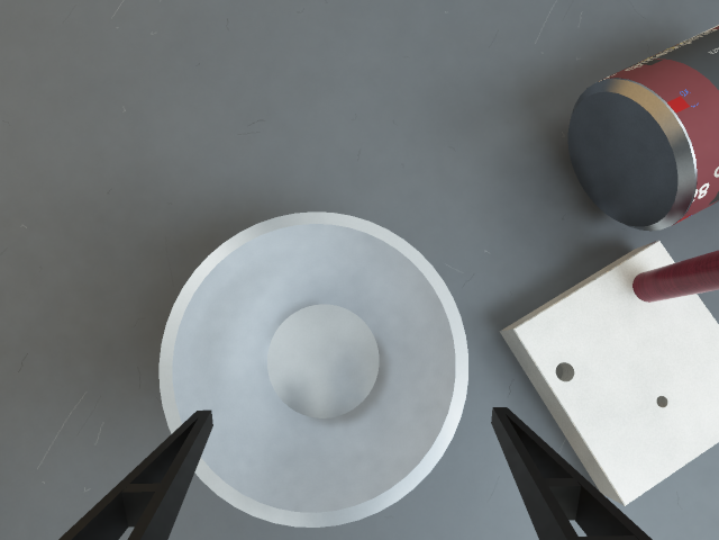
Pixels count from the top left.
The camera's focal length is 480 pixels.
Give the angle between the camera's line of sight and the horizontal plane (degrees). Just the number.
79
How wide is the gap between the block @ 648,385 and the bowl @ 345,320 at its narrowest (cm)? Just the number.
4.4
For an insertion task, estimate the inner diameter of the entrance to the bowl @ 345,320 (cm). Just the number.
10.6
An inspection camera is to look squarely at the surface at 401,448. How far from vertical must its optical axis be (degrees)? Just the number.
70
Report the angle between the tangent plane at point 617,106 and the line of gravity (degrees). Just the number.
0
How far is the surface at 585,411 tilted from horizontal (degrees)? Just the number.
0
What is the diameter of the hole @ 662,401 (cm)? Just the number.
0.5
